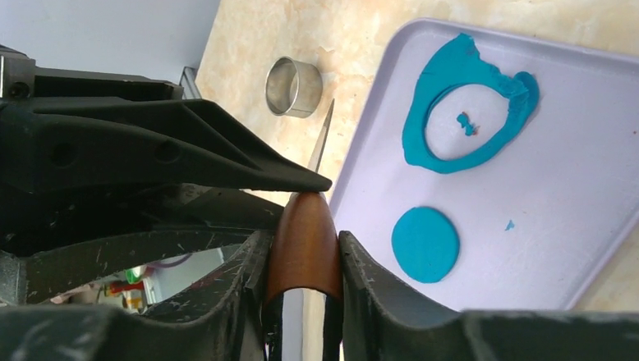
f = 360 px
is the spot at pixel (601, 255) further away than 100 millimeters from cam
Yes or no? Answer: Yes.
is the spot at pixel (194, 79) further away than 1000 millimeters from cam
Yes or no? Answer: No.
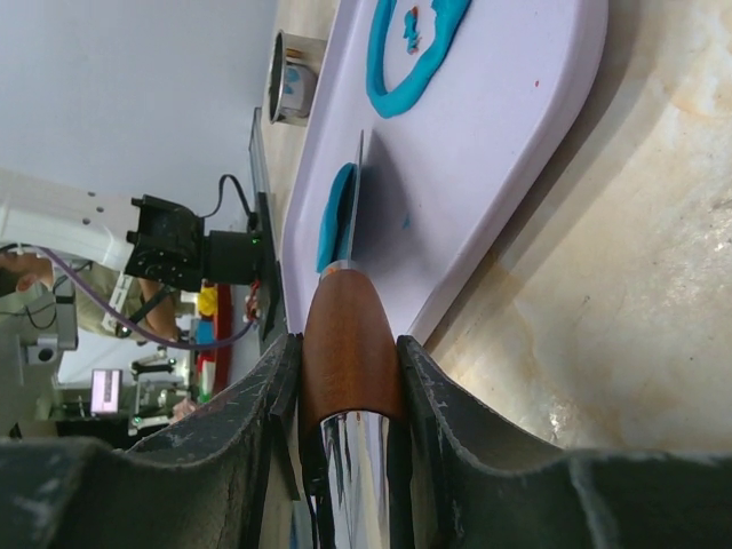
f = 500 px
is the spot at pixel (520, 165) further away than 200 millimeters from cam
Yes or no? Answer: No.
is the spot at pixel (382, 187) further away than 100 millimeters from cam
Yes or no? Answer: Yes.
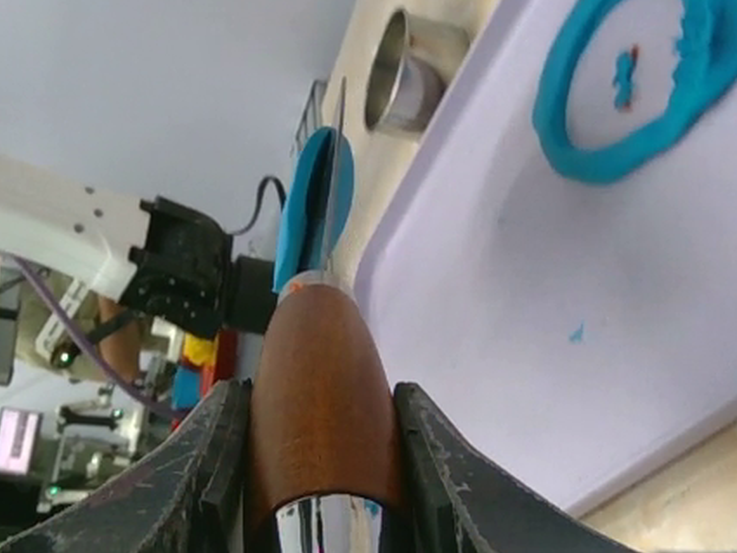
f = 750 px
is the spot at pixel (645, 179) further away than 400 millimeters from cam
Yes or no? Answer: No.
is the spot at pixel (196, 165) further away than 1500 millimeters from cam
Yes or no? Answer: No.
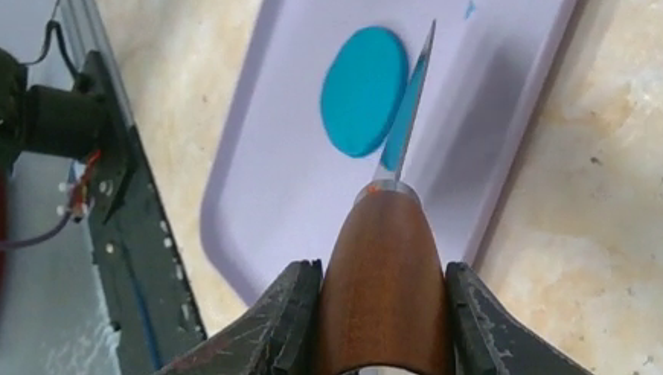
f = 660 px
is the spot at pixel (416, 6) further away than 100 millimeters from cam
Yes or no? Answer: Yes.
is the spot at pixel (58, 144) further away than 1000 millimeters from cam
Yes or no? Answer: No.
